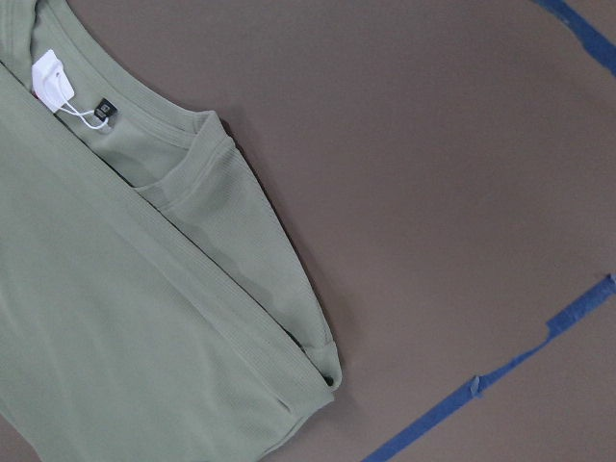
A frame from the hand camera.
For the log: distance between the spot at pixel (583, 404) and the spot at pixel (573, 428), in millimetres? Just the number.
17
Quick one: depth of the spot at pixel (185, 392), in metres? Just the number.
0.346
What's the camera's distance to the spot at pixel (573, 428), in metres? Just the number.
0.262
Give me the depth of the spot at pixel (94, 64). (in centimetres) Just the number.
31.8
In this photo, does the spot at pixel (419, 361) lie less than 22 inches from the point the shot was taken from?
Yes
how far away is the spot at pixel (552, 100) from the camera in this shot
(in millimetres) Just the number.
236
